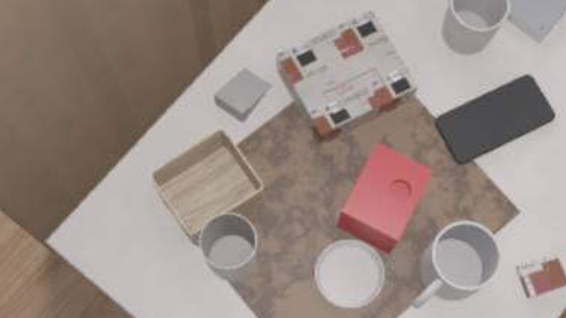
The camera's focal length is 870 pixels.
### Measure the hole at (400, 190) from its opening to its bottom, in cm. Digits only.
0.9

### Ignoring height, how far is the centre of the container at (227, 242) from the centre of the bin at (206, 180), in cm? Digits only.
8.3

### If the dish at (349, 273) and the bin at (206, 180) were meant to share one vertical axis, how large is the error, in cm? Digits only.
19.2

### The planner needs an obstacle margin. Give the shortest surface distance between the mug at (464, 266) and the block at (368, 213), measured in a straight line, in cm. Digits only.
3.5

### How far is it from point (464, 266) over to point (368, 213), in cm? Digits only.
14.8

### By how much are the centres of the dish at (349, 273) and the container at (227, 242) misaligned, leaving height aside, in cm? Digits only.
13.9

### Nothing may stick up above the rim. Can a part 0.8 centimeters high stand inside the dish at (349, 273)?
yes

